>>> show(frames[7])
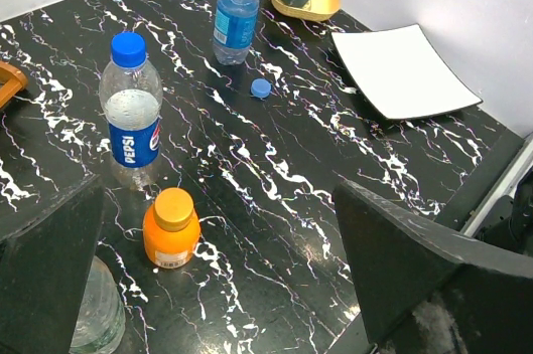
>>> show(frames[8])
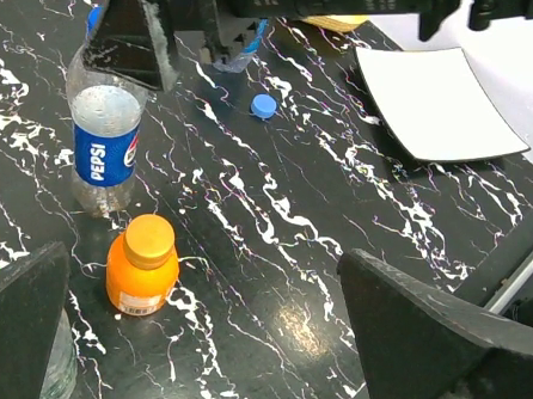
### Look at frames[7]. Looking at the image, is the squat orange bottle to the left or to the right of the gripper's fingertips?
left

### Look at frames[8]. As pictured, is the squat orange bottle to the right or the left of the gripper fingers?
left

